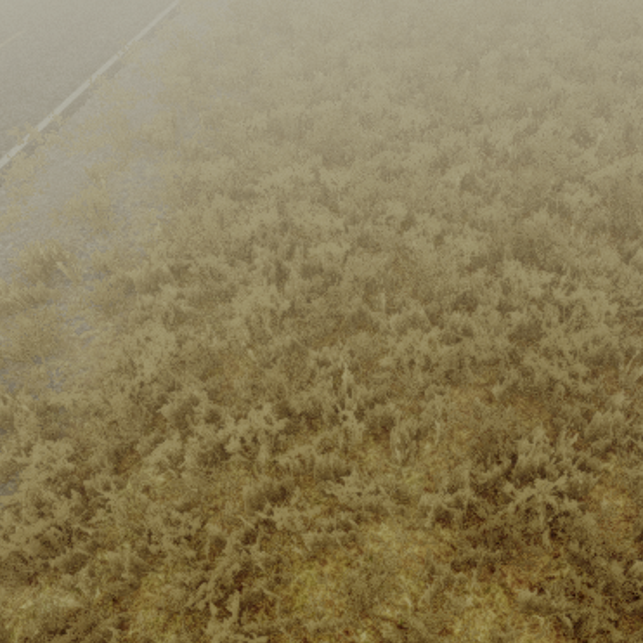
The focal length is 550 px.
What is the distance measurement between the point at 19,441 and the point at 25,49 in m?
12.5

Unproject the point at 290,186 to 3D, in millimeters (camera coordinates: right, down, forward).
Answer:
(-431, -1877, 8010)

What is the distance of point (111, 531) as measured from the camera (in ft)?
16.3

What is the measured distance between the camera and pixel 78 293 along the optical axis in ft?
24.0

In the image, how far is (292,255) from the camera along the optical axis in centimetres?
759

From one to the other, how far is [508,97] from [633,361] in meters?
5.46

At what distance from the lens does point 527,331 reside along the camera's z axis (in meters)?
5.89

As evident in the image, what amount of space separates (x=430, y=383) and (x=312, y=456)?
55.1 inches

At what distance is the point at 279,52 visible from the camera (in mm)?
11750

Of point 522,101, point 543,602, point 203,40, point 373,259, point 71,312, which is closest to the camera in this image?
point 543,602

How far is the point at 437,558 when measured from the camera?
4.37 m

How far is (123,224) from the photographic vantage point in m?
8.39

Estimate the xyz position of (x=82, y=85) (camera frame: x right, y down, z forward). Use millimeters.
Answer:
(-5050, -4936, 12274)

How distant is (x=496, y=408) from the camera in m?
5.11

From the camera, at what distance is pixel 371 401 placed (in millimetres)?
5383

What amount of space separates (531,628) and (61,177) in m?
9.54

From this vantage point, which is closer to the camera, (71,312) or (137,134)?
(71,312)

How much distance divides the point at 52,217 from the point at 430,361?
612 centimetres

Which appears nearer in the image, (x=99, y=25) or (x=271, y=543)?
(x=271, y=543)

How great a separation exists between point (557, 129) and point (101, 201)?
22.0 ft

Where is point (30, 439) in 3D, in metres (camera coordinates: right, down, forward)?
(-2.82, 1.16, 5.37)

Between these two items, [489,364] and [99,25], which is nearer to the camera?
[489,364]

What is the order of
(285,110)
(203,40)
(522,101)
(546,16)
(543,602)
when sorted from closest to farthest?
(543,602), (522,101), (285,110), (546,16), (203,40)
